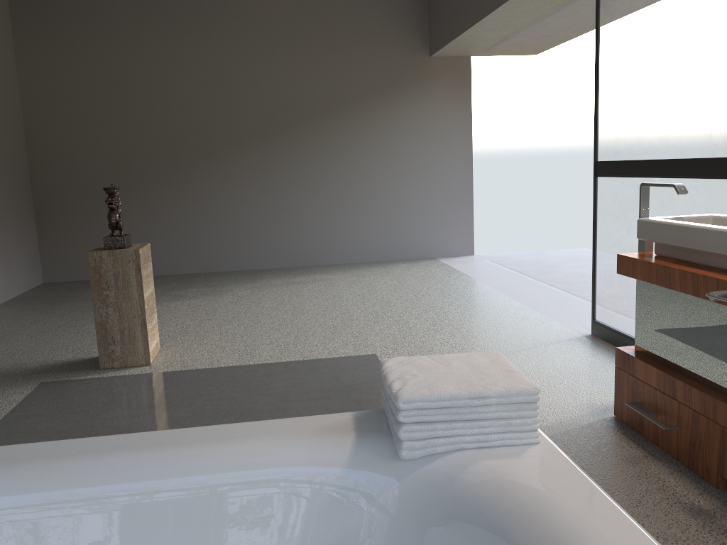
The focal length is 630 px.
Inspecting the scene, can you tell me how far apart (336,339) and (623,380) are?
1961 mm

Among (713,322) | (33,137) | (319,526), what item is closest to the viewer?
(319,526)

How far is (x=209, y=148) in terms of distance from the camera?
698cm

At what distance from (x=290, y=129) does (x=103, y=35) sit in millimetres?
2167

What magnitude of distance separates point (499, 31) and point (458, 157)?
175 centimetres

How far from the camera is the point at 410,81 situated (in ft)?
23.6

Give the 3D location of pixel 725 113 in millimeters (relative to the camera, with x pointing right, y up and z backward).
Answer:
(2705, 1137, -4698)

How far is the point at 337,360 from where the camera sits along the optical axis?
12.0 ft

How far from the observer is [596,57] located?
371 cm

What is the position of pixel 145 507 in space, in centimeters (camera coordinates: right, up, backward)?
(-46, -51, -133)

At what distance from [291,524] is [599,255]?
33.3 ft

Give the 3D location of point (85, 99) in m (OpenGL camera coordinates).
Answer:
(-2.97, 1.78, -6.72)

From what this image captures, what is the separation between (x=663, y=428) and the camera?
228 cm

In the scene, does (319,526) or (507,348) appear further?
(507,348)

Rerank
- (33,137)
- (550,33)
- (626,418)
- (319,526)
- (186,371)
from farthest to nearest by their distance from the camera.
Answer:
(33,137) > (550,33) > (186,371) > (626,418) > (319,526)

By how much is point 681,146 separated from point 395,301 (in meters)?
2.65

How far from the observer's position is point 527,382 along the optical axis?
1.36 metres

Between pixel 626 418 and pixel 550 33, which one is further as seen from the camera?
pixel 550 33

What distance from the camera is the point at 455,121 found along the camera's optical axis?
7331 mm

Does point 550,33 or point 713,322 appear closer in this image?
point 713,322

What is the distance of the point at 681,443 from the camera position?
227cm

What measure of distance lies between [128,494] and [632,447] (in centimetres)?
189

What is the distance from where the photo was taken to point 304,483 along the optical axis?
1.38m
